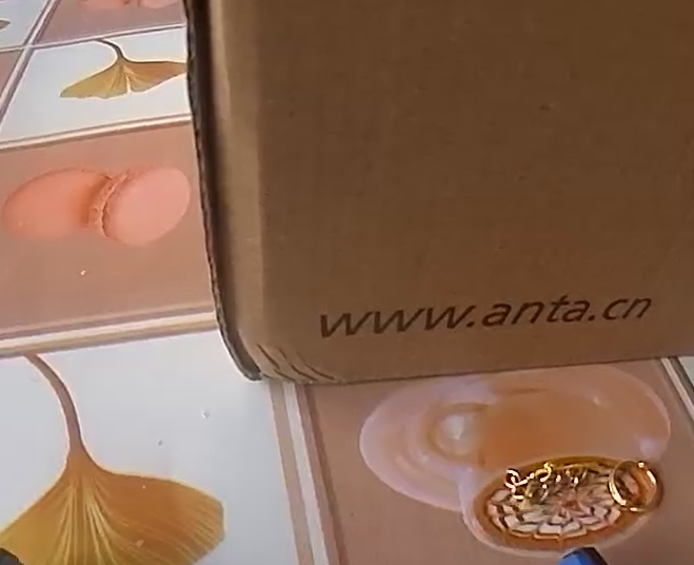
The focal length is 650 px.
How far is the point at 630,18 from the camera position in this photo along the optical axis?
0.086 meters

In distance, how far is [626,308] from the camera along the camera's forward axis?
13.9 centimetres

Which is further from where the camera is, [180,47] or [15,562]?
[180,47]

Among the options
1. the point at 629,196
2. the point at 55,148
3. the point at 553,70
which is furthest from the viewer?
the point at 55,148

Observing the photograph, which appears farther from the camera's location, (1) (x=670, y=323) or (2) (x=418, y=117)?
(1) (x=670, y=323)

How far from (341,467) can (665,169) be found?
86 millimetres

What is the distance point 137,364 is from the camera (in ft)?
0.466

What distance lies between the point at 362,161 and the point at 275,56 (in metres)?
0.023

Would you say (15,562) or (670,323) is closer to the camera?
(15,562)

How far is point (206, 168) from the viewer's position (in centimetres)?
9.9

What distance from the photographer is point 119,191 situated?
0.189m

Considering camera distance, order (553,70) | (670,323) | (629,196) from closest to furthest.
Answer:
(553,70)
(629,196)
(670,323)

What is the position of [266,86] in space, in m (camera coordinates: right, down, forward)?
(-0.011, -0.028, 0.090)

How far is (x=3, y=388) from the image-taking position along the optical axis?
0.437ft

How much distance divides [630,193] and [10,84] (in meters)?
0.245

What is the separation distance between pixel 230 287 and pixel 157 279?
0.168 feet

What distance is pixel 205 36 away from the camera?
84mm

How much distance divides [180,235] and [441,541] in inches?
4.22

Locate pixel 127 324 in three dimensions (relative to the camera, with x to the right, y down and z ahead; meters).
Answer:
(-0.053, 0.009, 0.151)

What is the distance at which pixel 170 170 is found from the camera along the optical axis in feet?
0.651

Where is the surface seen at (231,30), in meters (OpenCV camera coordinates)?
(-0.015, -0.034, 0.083)

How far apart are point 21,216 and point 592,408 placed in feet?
0.549

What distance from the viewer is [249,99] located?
91 millimetres
